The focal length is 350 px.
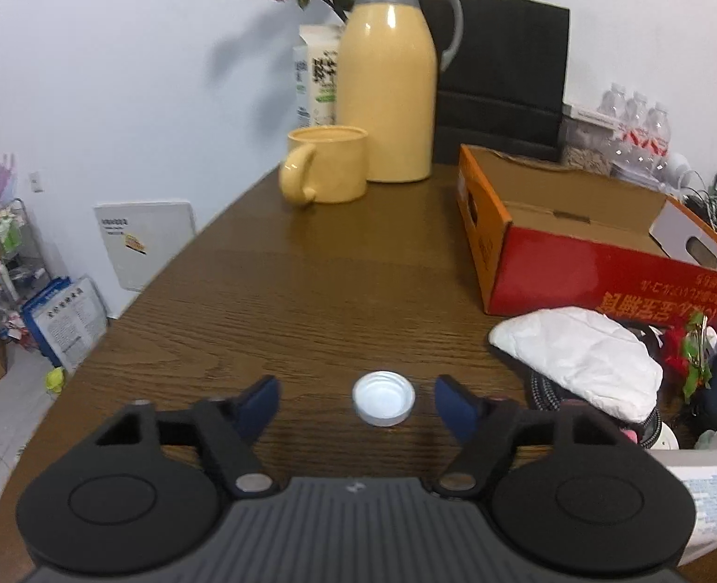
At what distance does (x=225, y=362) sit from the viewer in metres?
0.194

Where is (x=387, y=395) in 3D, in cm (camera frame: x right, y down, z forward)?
(1.5, 5.2, 16.9)

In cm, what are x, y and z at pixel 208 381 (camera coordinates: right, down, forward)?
(-8.6, 5.1, 18.1)

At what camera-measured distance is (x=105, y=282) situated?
41.32 inches

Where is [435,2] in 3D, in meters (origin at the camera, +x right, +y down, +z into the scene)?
(0.126, -0.472, 0.410)

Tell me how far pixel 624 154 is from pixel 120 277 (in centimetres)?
148.1

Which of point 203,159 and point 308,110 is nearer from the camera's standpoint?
point 308,110

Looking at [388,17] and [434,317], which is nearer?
[434,317]

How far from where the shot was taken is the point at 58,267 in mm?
1058

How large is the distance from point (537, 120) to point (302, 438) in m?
0.587

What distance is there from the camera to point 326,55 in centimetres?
42.8

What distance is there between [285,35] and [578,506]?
2.554 feet

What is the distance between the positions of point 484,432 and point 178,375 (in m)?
0.174

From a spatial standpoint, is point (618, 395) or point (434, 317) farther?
point (434, 317)

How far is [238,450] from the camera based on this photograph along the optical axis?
6.9 centimetres

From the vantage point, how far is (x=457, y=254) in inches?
11.73

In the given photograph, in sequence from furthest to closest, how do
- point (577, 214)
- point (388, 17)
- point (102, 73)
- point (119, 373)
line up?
point (102, 73) > point (577, 214) > point (388, 17) > point (119, 373)

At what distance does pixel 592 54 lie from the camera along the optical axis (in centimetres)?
45.6

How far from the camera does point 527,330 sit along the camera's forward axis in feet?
0.630

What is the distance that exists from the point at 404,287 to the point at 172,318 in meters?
0.172

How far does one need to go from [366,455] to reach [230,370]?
0.092 m

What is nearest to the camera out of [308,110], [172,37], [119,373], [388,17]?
[119,373]

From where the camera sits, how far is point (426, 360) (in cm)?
19.8
